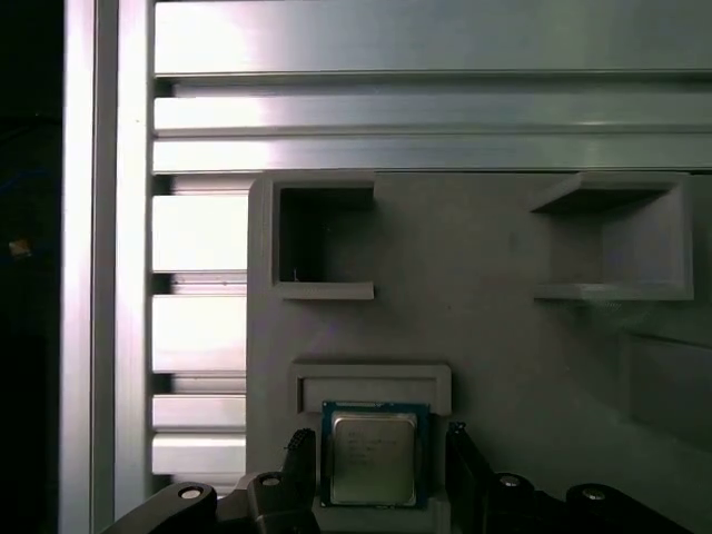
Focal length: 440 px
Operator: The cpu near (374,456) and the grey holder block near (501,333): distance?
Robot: roughly 6.5 centimetres
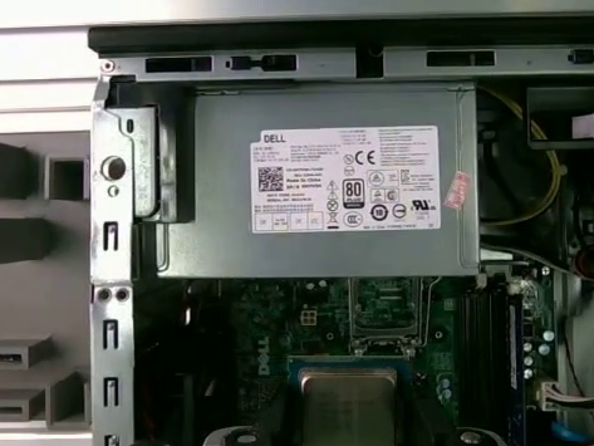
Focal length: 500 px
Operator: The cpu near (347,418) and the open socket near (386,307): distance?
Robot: roughly 20.0 centimetres
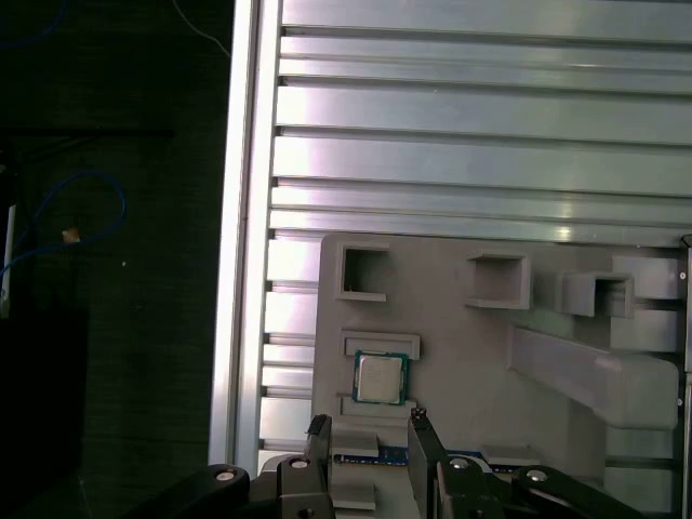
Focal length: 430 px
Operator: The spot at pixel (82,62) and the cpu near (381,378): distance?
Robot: roughly 138.4 centimetres
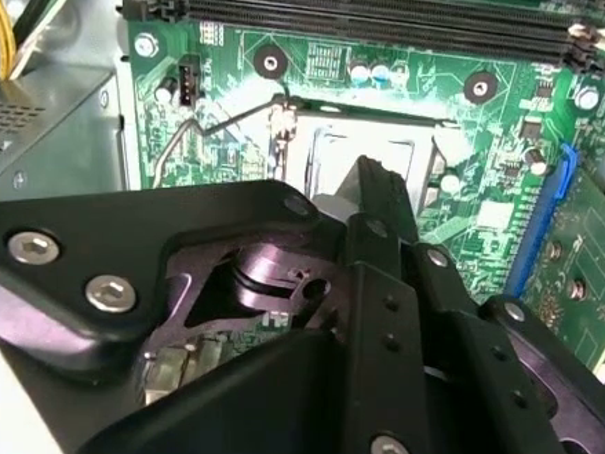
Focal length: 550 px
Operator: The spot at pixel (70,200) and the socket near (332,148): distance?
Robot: roughly 13.0 centimetres
